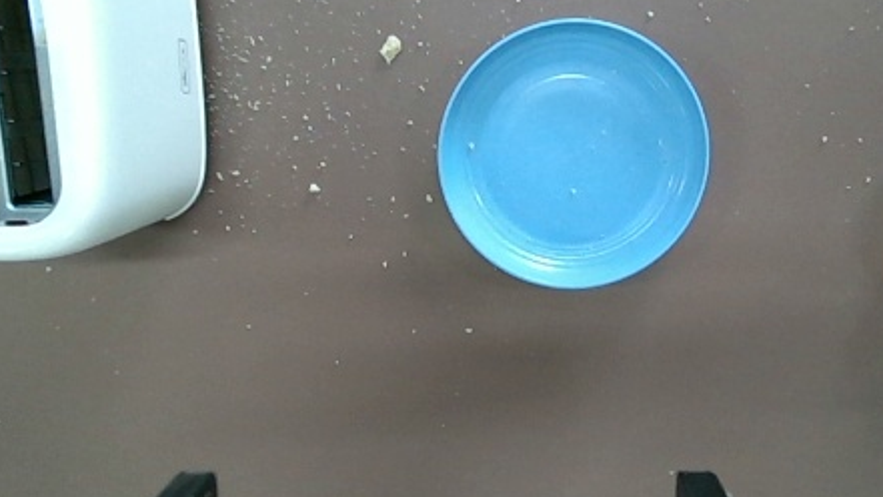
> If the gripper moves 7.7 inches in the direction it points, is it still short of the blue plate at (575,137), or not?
Yes.
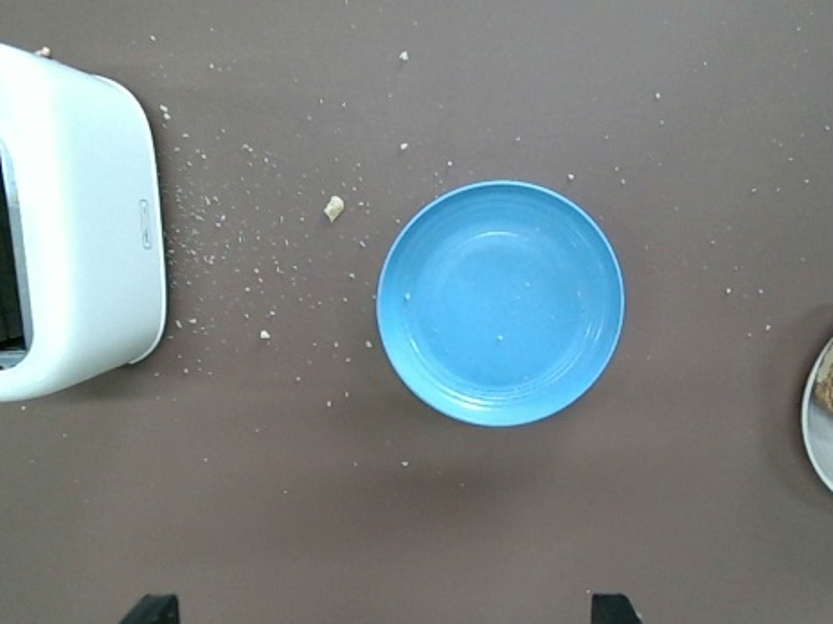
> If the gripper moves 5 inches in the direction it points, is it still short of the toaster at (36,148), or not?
Yes.
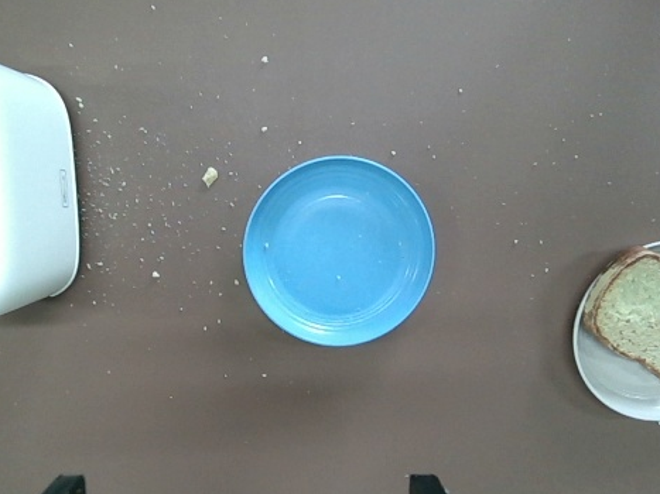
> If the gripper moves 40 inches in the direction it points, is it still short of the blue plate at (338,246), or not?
No.
